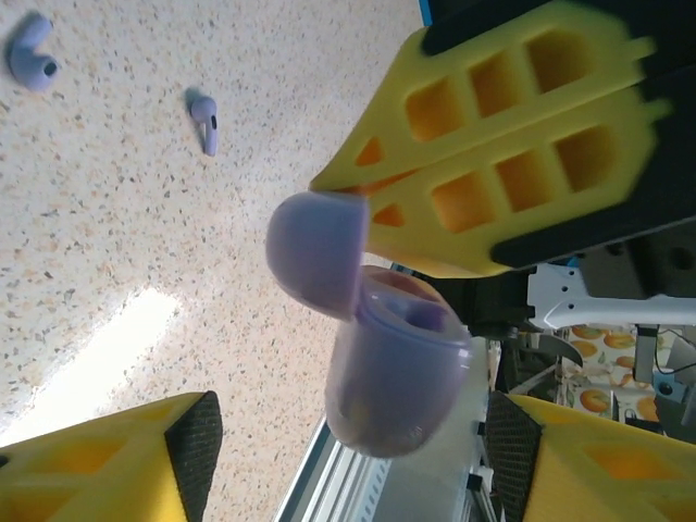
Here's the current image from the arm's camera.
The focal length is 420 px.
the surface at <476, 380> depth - 853 mm
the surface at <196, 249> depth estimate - 247 mm
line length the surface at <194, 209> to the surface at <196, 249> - 23 mm
